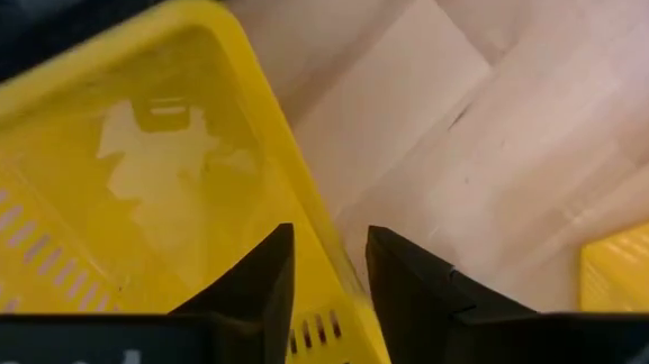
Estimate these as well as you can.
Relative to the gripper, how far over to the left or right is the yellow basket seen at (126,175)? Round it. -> Looks like 7 centimeters to the left.
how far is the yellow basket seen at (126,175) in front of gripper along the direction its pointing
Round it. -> Still 2 centimeters.
